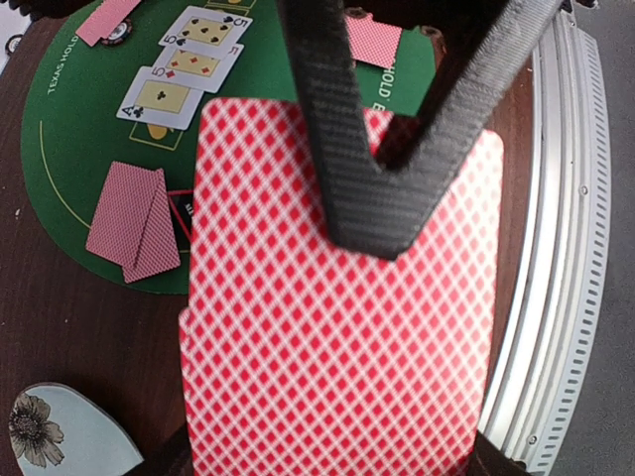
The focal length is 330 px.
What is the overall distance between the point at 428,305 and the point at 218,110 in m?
0.057

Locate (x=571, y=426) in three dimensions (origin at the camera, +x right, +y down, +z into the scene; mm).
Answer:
(274, 200, 267)

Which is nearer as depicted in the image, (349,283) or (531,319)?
(349,283)

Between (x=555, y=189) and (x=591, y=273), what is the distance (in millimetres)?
101

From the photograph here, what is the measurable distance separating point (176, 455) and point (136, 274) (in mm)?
241

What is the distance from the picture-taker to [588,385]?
0.272m

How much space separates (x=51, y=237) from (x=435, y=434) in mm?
366

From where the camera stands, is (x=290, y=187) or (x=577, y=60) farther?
(x=577, y=60)

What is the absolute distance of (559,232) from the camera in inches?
11.30

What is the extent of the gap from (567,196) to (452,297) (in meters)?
0.332

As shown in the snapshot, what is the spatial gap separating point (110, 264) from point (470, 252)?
300 millimetres

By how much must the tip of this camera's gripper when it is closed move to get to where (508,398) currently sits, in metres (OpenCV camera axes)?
(0.177, 0.093, 0.177)

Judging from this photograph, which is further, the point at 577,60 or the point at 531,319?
the point at 577,60

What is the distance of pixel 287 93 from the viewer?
284mm

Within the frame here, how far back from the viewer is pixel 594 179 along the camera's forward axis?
0.295 m

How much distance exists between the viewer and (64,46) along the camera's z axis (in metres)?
0.278

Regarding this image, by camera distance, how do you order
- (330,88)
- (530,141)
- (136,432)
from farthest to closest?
(530,141), (136,432), (330,88)

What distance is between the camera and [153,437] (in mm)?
250

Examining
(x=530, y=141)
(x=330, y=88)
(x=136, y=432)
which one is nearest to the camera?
(x=330, y=88)

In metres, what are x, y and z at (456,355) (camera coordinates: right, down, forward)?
(0.027, 0.022, 0.062)

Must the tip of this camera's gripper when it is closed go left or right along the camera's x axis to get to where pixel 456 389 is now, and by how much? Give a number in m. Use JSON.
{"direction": "right", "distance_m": 0.026}

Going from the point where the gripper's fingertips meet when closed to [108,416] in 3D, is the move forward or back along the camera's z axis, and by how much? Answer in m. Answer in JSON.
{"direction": "forward", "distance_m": 0.134}

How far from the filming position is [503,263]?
0.927 ft

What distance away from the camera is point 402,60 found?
0.294 meters

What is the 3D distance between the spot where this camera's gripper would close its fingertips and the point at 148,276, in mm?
226

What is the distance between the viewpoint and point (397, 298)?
0.204 feet

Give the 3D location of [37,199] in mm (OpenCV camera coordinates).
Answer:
(-307, -51, 261)
